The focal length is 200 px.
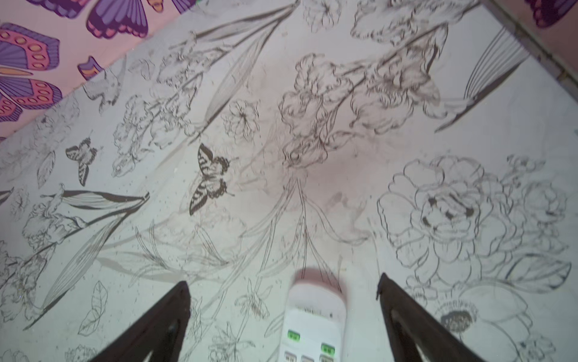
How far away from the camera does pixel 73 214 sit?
0.327 meters

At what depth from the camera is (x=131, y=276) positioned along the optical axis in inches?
10.59

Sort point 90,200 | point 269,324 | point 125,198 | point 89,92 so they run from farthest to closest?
point 89,92
point 90,200
point 125,198
point 269,324

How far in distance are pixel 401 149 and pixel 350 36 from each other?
0.491ft

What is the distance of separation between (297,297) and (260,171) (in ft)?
0.437

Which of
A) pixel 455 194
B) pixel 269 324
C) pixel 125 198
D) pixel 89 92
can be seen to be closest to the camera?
pixel 455 194

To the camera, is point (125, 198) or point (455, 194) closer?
point (455, 194)

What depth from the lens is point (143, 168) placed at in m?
0.306

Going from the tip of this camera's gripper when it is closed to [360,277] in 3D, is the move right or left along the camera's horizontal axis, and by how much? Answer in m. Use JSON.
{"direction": "right", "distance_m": 0.074}

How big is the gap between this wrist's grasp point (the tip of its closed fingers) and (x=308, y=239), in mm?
126

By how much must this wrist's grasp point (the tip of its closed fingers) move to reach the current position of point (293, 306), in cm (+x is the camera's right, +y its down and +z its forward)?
(1.1, 6.4, 9.8)

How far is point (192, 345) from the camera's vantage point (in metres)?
0.226

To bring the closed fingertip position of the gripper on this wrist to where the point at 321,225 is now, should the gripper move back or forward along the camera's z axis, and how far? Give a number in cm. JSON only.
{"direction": "forward", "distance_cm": 12.1}

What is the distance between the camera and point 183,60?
0.333 m

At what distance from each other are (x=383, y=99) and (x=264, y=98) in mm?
145

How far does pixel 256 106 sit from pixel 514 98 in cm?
26.5

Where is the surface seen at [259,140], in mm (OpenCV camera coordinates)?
(-32, -42, 259)

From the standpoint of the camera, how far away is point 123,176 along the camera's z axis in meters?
0.314

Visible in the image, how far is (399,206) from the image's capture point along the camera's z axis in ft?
0.649

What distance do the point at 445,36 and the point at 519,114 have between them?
4.08 inches

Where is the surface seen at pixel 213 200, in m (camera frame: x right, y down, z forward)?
(-0.090, 0.029, 0.259)

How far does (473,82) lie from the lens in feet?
0.667

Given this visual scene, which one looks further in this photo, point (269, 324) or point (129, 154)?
point (129, 154)

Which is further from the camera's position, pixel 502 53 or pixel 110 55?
pixel 110 55

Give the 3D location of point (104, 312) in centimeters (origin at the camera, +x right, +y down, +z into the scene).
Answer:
(-23.8, 16.9, 26.9)

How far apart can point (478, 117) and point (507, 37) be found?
0.086m

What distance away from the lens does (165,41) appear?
1.171 feet
